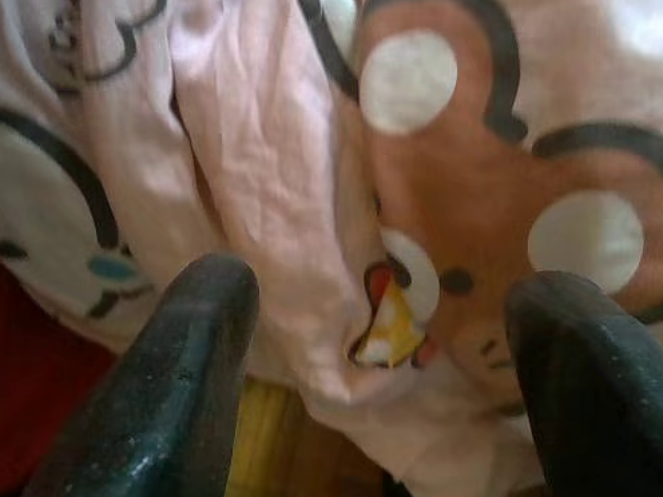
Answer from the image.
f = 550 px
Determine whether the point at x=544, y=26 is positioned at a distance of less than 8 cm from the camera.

No

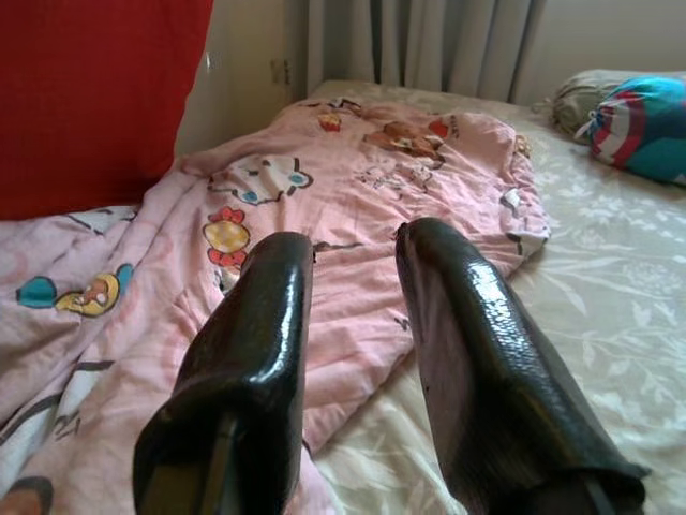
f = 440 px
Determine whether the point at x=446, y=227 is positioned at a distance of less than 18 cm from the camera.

Yes

